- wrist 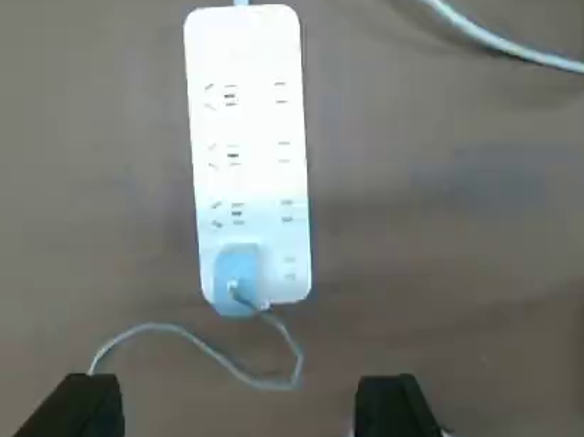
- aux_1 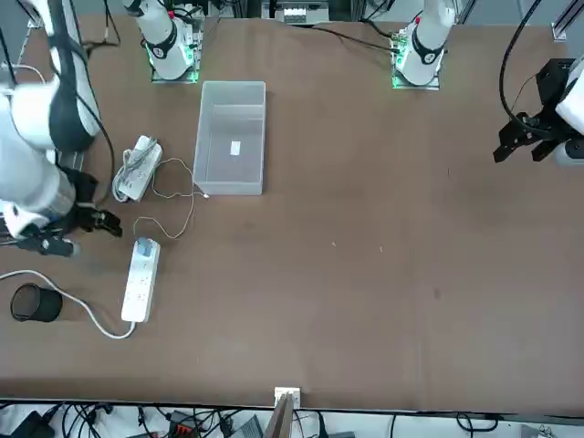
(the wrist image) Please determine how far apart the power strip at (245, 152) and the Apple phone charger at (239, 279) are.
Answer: About 88 millimeters.
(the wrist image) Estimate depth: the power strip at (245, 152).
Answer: About 381 millimeters.
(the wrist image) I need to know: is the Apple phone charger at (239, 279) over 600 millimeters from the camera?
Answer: No.
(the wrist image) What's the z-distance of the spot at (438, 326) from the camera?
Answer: About 431 millimeters.
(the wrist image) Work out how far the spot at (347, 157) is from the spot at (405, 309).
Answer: About 127 millimeters.
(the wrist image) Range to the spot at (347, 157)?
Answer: About 408 millimeters.
